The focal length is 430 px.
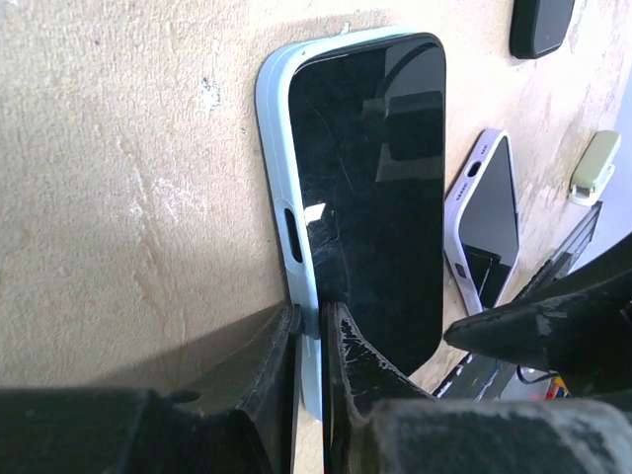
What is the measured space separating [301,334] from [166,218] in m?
0.063

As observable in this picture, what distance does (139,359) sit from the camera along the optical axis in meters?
0.114

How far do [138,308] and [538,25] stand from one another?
242 mm

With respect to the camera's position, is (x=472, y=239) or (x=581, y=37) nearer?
(x=472, y=239)

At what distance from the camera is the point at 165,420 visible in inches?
1.60

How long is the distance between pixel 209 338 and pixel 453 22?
16.4 cm

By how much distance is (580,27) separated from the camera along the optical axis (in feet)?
1.087

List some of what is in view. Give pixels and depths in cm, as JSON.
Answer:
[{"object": "lilac case", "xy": [488, 217], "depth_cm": 25.4}, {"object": "light blue phone case", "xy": [280, 188], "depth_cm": 12.5}]

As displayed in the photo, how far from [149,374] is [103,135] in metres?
0.065

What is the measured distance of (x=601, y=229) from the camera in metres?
0.711

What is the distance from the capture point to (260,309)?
14.3cm

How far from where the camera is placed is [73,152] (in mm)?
88

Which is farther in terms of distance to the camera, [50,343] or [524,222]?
[524,222]

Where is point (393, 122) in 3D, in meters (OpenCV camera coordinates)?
(0.027, -0.039, 0.146)

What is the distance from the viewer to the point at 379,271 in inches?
6.44

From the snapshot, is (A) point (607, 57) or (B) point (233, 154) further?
(A) point (607, 57)

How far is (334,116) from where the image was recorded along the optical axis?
4.94 inches

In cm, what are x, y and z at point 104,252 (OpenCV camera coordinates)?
(-4.8, 0.4, 9.8)
